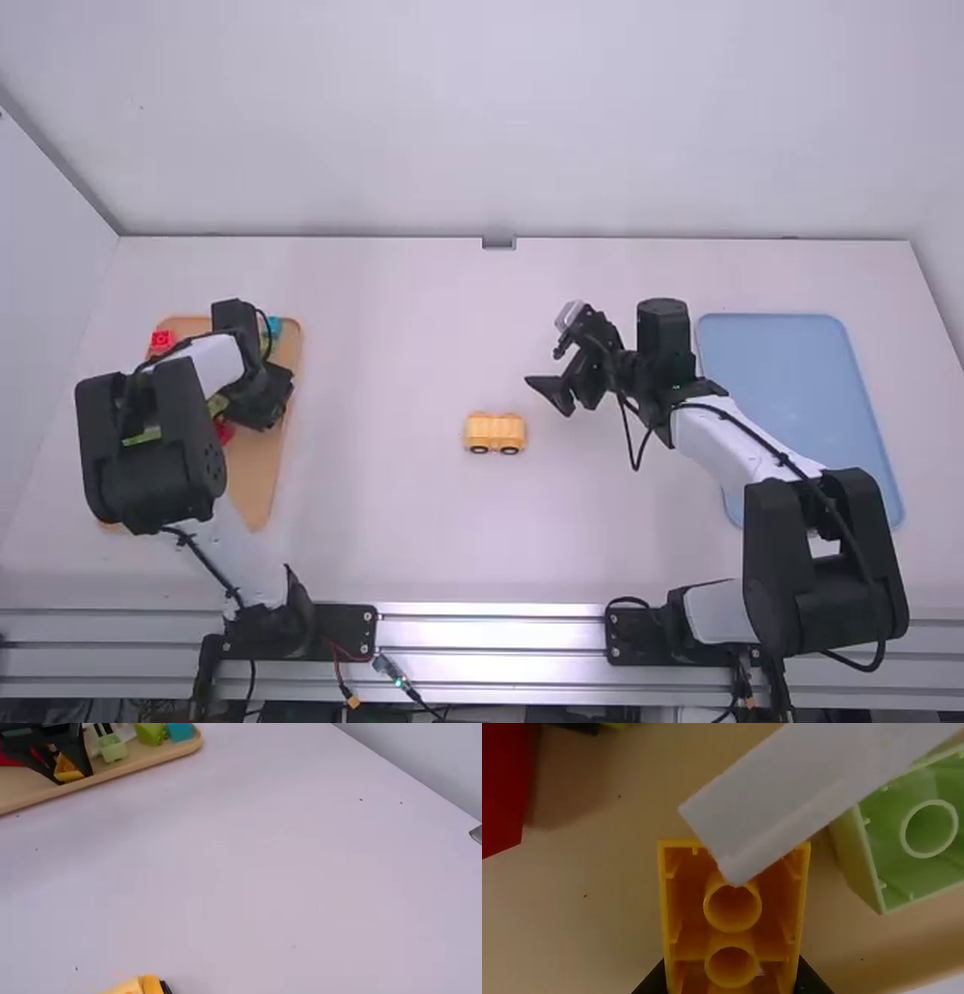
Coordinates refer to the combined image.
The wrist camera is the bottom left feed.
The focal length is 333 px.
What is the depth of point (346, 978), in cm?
26.8
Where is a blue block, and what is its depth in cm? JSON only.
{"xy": [178, 726], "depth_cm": 46.9}
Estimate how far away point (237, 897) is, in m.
0.318
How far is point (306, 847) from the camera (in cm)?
35.6
